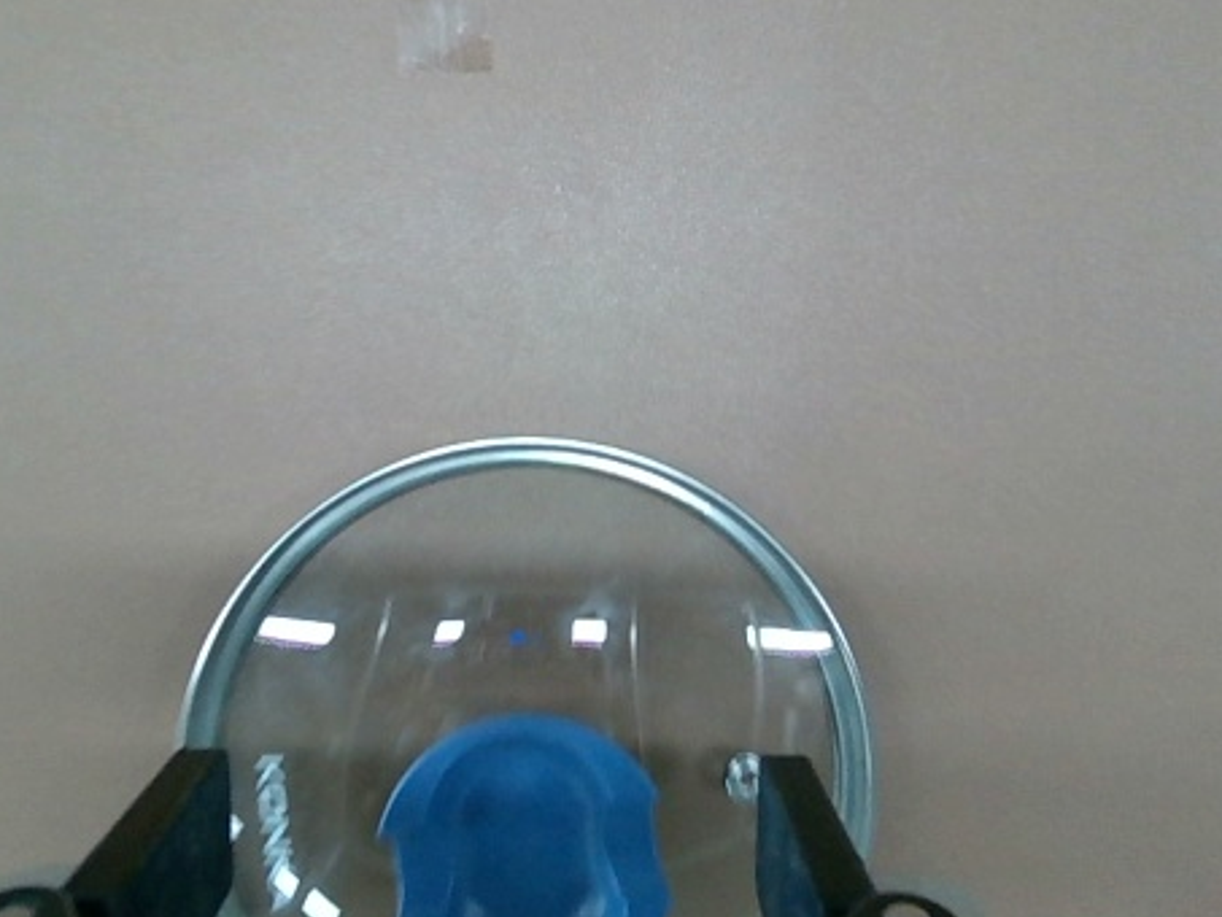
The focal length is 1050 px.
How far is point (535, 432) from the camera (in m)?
0.261
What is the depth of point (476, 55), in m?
0.262
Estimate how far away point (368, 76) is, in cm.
26.1
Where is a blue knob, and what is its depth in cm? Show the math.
Pixel: (519, 850)
Edges: (397, 885), (656, 846)
Size in pixels = √((656 - 397)² + (885 - 846)²) = 262 px
True size ≈ 5.7 cm
Depth = focal length · true size / size in pixels = 1050 · 5.7 / 262 = 22.8 cm
